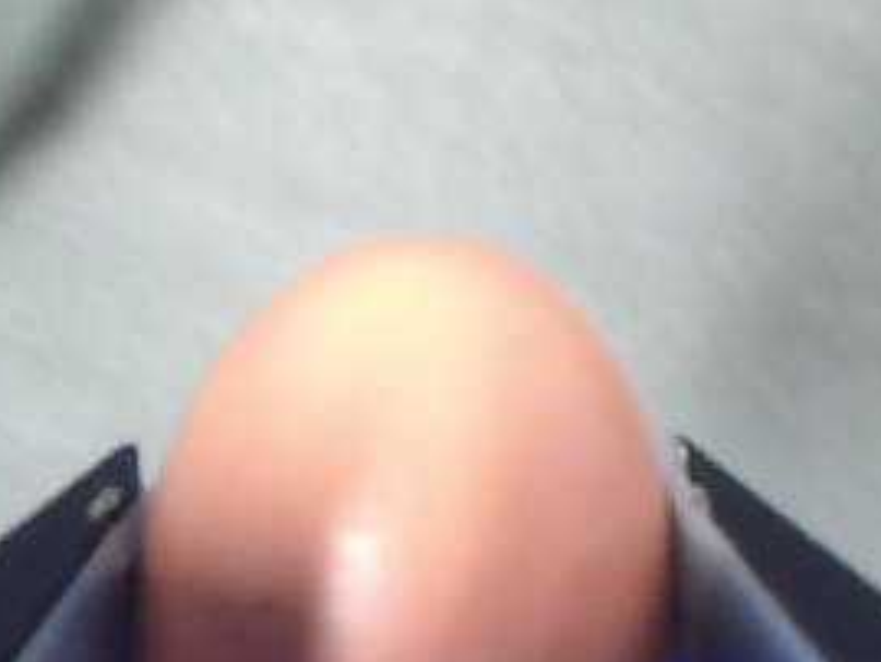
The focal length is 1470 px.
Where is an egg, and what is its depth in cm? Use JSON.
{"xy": [401, 614], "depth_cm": 10.8}
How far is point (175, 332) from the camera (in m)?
0.332
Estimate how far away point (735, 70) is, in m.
0.339
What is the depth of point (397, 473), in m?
0.113
